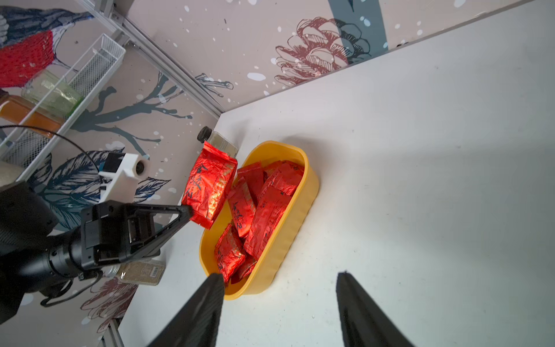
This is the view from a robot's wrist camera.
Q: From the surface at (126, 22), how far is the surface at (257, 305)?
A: 31.0 inches
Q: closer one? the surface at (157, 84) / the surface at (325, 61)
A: the surface at (325, 61)
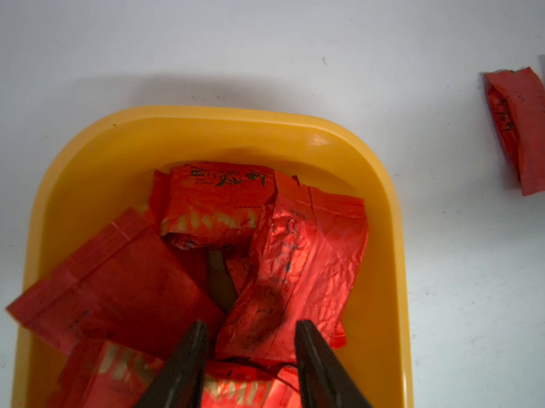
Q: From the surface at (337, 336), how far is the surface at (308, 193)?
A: 3.3 inches
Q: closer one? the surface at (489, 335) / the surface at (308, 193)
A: the surface at (308, 193)
